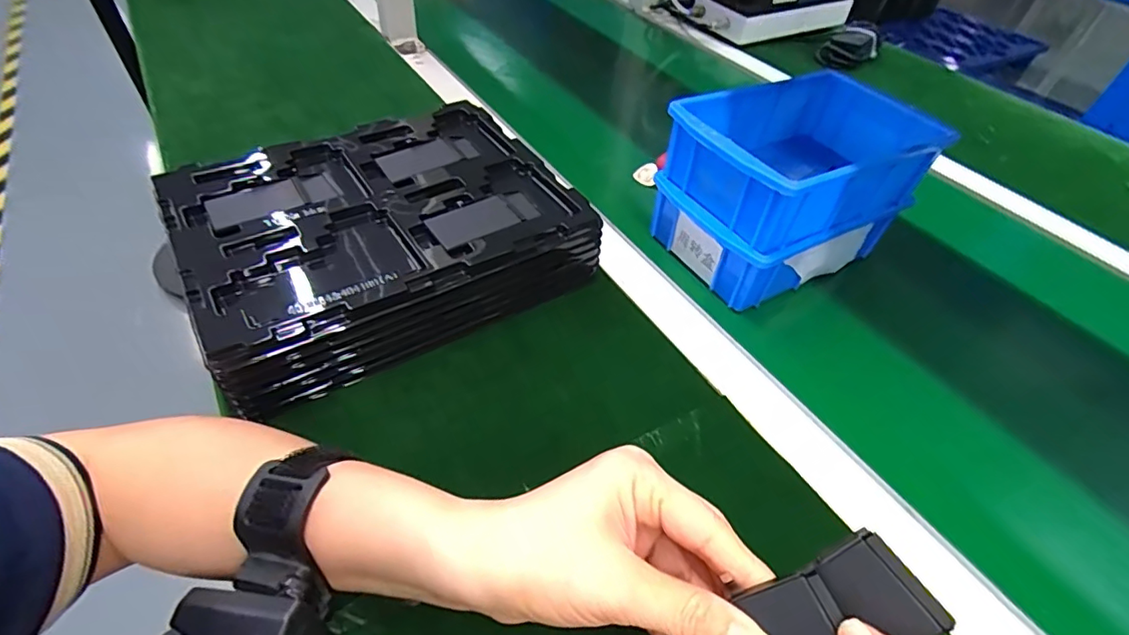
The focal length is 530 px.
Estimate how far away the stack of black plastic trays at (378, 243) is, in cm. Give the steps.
Opposite edges: (193, 333), (598, 214)
Physical span: about 32.9 cm
Span in the image = sqrt((598 - 193)^2 + (333 - 214)^2) = 422 px
Distance from the camera = focal length * physical span / span in the image = 530 * 32.9 / 422 = 41.3 cm
